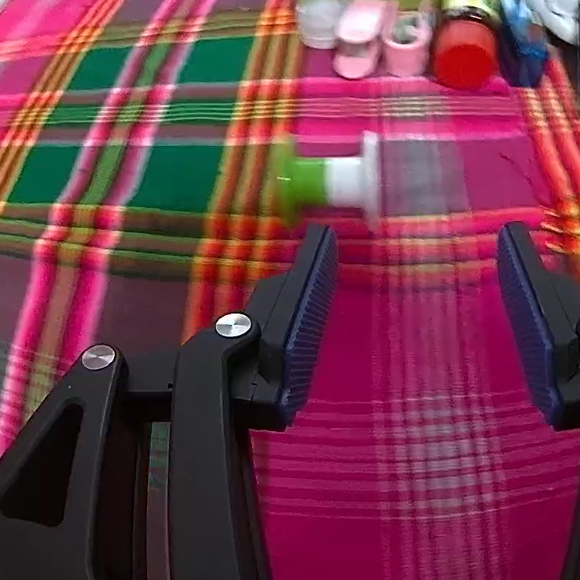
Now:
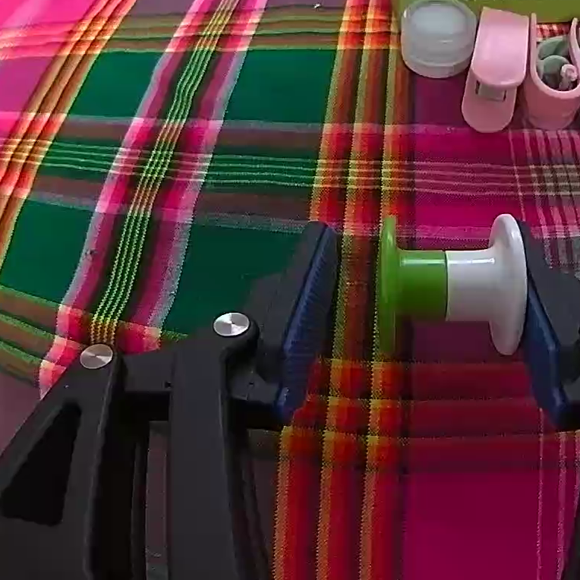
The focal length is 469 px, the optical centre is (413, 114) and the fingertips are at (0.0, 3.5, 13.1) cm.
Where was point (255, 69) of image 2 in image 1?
[199, 52]
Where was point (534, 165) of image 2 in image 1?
[387, 98]
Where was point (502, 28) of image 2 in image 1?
[365, 7]
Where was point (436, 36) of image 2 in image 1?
[320, 19]
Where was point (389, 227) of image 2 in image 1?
[279, 138]
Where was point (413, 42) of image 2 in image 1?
[305, 25]
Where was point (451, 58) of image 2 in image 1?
[330, 32]
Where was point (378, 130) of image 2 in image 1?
[278, 82]
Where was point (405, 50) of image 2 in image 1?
[301, 32]
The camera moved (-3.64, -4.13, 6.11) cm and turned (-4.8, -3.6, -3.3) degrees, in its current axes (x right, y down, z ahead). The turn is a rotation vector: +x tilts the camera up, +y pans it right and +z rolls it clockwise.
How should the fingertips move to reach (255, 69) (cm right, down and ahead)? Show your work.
In image 1: (199, 52)
Lens distortion: too large to triangulate
Depth ~ 17.0 cm
Right of the camera ~ -6.0 cm
Down from the camera ~ -1.7 cm
Offset = (right, down, depth) - fingertips = (-6.0, -1.7, 17.0) - (0.0, 3.5, 13.1) = (-6.0, -5.2, 3.9) cm
Between the fingers? no
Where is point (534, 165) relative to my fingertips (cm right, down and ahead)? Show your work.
In image 1: (387, 98)
Lens distortion: small
With the camera's turn undone = (387, 98) rotated by (4.8, 3.6, 3.3) degrees = (419, 58)
Shift in x = 419 - 534 = -115 px
Pixels from centre = 419 - 413 = 6 px
Depth = (focal length * move right - pixels from centre * move ahead) / shift = (469 * (-3.64) - 6 * 6.11) / (-115) = (-1707.16 - 36.66) / (-115) = -1743.82 / (-115) = 15.2 cm
Right of the camera = (x - centre x) * depth / focal length = (534 - 413) * 15.2 / 469 = 3.9 cm
Down from the camera = (y - centre y) * depth / focal length = (165 - 114) * 15.2 / 469 = 1.7 cm
Offset = (right, down, depth) - fingertips = (3.9, 1.7, 15.2) - (0.0, 3.5, 13.1) = (3.9, -1.8, 2.1) cm
Between the fingers? no
